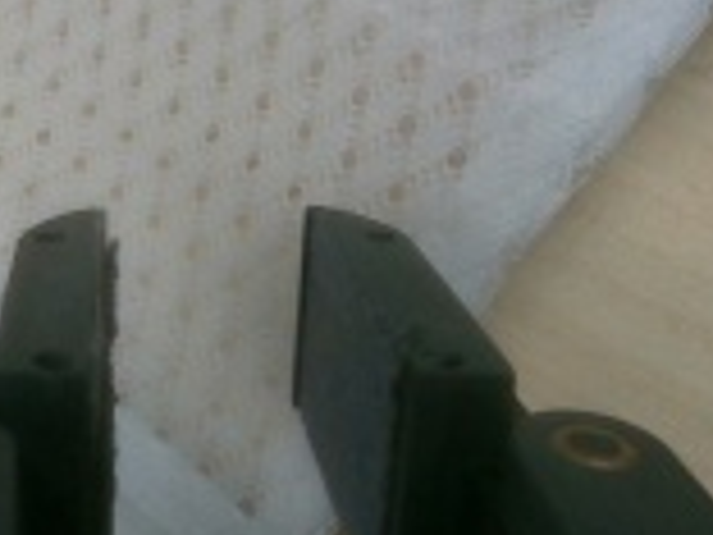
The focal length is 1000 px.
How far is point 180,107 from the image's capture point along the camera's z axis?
136mm

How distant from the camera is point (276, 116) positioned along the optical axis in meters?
0.133

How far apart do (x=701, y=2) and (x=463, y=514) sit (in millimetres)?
94

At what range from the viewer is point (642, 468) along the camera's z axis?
7.2 centimetres

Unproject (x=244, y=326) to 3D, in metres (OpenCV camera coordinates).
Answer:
(-0.014, 0.007, 0.125)

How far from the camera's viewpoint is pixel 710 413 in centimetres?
13.6

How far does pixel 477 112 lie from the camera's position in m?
0.138

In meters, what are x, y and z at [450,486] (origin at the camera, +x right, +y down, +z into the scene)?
(0.006, 0.016, 0.076)

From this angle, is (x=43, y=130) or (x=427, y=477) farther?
(x=43, y=130)

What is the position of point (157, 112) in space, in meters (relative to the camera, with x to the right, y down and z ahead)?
(-0.028, -0.022, 0.136)

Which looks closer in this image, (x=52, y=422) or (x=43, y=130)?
(x=52, y=422)

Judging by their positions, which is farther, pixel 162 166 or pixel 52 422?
pixel 162 166

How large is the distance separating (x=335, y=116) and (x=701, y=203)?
0.048 meters

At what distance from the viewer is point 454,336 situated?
78 mm

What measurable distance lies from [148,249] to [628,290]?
0.203ft

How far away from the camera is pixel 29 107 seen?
146 mm

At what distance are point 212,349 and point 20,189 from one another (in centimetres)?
4.0

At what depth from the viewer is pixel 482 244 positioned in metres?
0.125

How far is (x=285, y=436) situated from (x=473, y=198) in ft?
0.121

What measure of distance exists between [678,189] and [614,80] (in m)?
0.017

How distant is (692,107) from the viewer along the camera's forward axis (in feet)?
0.471
